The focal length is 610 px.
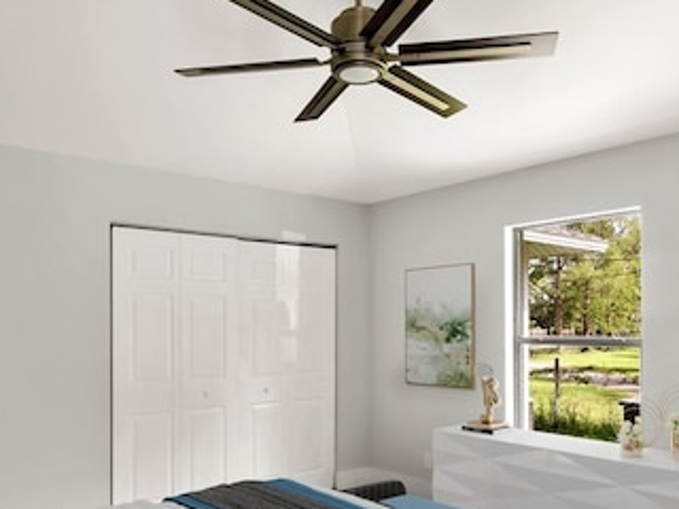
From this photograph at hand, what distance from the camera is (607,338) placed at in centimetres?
394

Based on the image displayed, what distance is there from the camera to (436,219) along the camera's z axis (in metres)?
5.04

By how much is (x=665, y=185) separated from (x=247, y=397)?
3.21 metres

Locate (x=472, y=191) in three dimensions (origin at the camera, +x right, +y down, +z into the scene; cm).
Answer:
(103, -46, 478)

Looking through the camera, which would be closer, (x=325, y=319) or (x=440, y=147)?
(x=440, y=147)

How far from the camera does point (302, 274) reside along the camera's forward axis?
5102 millimetres

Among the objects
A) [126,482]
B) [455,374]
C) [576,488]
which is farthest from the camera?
[455,374]

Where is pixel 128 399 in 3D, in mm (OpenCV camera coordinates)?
(-1432, 1000, 4055)

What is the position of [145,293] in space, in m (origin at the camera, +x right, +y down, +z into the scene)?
(-1.34, 0.29, 4.23)

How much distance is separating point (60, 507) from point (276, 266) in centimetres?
232

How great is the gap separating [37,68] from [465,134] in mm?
2379

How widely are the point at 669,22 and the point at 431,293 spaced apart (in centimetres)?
269

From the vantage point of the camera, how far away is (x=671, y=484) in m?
2.97

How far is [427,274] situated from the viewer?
500 cm

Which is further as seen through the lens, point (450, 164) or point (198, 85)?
point (450, 164)

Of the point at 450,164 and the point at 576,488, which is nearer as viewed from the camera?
the point at 576,488

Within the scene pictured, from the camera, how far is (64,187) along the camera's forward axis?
3954mm

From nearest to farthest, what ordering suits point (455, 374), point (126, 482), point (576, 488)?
point (576, 488) → point (126, 482) → point (455, 374)

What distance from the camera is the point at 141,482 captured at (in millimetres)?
4036

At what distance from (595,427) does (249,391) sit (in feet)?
8.29

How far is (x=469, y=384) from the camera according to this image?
460cm

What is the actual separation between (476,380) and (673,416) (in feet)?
4.70

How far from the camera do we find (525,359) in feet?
14.6
